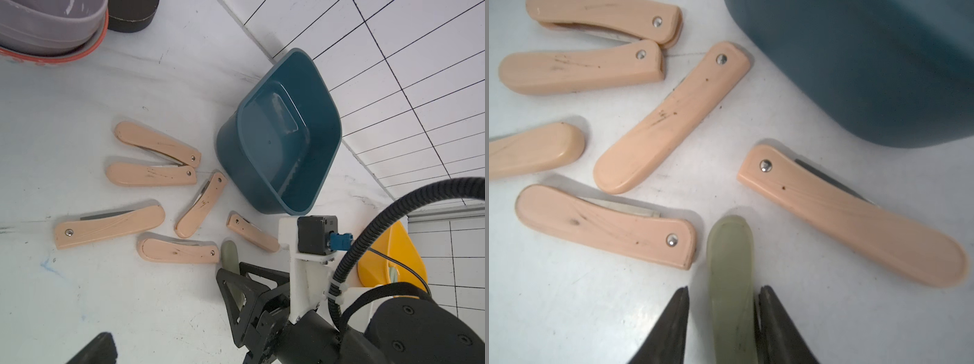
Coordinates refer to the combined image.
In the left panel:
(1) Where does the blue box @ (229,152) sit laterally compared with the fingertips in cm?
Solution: right 1 centimeter
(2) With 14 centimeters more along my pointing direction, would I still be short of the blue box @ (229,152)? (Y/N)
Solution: Y
